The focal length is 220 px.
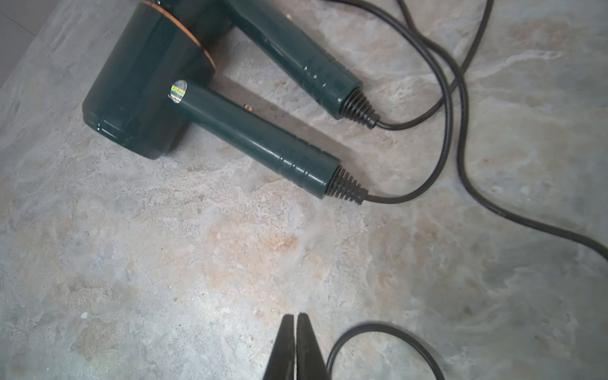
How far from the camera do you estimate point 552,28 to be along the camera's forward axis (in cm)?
18.5

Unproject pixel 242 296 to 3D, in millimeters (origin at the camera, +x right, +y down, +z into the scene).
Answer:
(-55, 89, 187)

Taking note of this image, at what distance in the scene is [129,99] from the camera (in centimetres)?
18.5

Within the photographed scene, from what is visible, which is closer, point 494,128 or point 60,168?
point 494,128

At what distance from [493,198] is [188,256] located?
0.264 meters

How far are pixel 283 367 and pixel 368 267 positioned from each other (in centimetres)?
12.5

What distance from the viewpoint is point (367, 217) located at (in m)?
0.180

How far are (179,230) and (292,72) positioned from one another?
0.182 meters

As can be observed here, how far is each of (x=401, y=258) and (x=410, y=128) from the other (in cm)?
10.1

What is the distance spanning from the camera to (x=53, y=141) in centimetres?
29.7

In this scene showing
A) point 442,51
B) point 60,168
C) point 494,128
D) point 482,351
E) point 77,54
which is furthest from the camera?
point 77,54

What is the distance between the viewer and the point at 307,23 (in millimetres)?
240

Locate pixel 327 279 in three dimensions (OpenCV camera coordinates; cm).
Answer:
(1.8, 6.9, 17.5)

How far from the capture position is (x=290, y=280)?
0.595 feet

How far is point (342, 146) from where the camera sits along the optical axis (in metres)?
0.200

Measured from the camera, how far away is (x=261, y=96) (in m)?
0.232

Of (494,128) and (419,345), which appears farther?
(494,128)

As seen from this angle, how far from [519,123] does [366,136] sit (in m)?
0.109

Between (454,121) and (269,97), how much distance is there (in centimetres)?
17.0

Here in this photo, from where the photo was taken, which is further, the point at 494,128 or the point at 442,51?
the point at 442,51

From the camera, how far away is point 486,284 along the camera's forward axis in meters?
0.153

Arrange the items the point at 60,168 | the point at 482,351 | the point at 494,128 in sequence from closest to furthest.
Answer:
the point at 482,351 < the point at 494,128 < the point at 60,168

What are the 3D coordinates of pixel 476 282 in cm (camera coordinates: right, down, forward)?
(12.1, 6.1, 15.5)
